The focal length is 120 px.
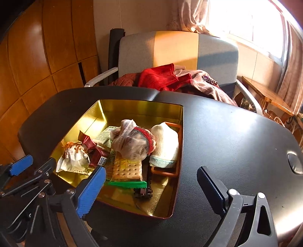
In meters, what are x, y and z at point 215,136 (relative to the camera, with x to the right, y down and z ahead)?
(0.185, 0.010, 0.298)

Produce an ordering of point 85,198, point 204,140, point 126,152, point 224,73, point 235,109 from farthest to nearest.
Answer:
point 224,73 → point 235,109 → point 204,140 → point 126,152 → point 85,198

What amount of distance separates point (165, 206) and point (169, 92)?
1.450 feet

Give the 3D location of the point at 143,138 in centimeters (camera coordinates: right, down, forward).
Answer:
(-1.1, 0.8, 16.5)

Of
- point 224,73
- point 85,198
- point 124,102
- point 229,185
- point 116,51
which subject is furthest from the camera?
point 116,51

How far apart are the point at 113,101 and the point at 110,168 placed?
8.95 inches

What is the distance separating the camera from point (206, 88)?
0.556m

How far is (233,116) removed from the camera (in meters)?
0.366

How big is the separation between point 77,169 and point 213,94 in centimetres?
63.1

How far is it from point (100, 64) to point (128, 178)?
1.675 meters

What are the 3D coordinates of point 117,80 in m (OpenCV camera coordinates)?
(-0.252, -0.390, 0.787)

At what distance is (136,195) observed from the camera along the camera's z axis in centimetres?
16.7

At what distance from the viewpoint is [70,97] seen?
56.3cm

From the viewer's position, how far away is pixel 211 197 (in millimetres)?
70

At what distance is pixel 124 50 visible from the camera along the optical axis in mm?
909

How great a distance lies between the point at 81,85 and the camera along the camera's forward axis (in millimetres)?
1128

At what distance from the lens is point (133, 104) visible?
1.114ft

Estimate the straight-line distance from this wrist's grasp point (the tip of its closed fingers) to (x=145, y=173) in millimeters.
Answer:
70

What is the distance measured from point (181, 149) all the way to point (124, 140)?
0.102 meters

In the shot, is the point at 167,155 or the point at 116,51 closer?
the point at 167,155

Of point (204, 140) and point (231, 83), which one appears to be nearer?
point (204, 140)

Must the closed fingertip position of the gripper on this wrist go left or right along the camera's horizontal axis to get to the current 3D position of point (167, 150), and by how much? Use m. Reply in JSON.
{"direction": "right", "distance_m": 0.026}

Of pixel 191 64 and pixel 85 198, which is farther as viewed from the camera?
pixel 191 64

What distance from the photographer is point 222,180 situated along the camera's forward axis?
0.664ft

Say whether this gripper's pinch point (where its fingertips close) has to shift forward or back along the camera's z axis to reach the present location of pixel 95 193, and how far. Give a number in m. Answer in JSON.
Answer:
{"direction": "back", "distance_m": 0.049}

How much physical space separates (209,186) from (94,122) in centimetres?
36.1

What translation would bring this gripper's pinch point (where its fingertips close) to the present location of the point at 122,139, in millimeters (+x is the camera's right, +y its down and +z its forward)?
(-45, -26, 49)
